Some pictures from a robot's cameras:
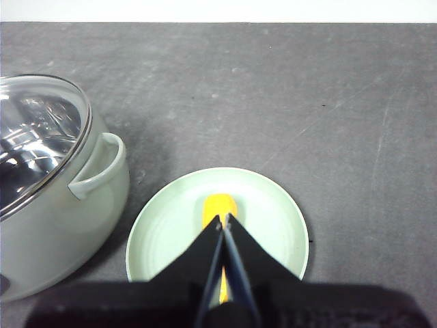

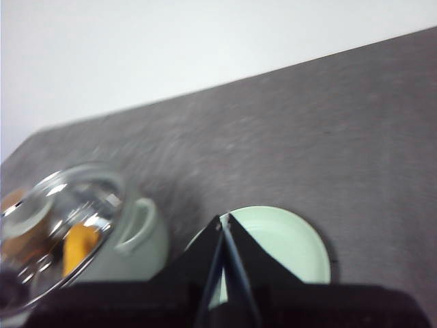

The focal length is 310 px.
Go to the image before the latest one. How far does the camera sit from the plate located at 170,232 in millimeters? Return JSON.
{"answer_mm": 372}
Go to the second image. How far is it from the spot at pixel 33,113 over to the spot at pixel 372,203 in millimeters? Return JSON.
{"answer_mm": 1100}
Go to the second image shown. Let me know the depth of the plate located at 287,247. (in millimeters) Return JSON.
{"answer_mm": 402}
